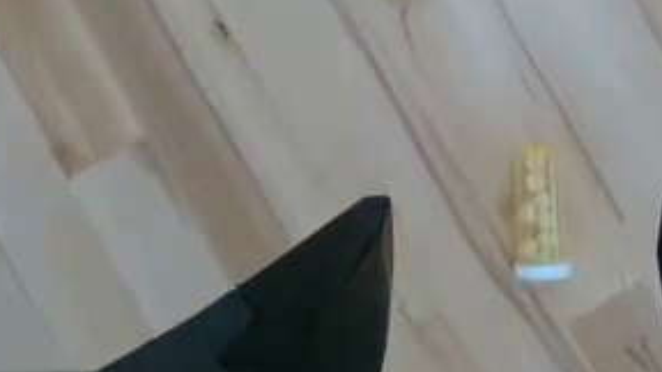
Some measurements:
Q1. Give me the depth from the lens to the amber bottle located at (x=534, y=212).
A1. Roughly 0.357 m from the viewpoint.

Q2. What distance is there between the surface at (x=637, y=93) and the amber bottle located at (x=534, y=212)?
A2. I'd say 0.079 m.

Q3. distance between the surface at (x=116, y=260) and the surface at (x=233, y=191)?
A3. That's roughly 0.066 m.

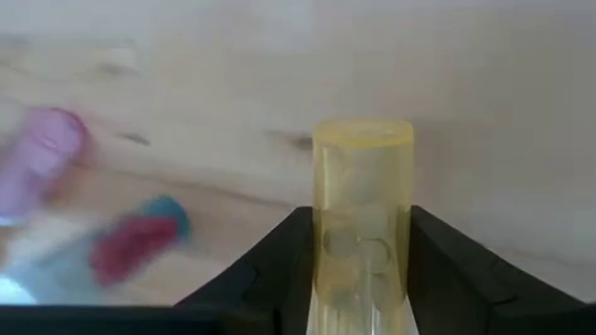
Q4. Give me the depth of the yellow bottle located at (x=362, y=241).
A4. Roughly 0.096 m from the viewpoint.

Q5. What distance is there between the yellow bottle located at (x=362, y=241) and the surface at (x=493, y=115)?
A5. I'd say 0.048 m.

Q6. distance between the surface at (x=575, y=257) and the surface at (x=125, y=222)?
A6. That's roughly 0.149 m.

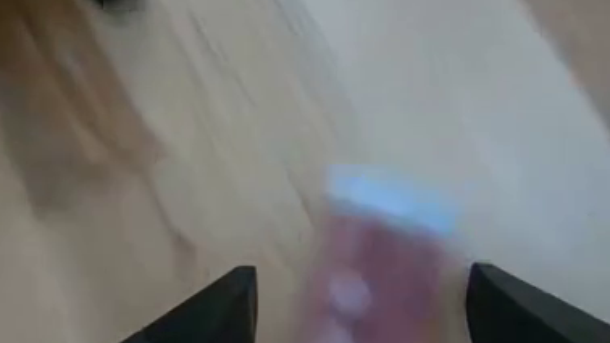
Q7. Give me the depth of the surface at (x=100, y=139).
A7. Roughly 0.137 m from the viewpoint.

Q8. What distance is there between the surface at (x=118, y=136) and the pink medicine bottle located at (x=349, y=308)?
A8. I'd say 0.073 m.

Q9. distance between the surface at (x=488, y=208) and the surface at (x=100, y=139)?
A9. That's roughly 0.098 m.

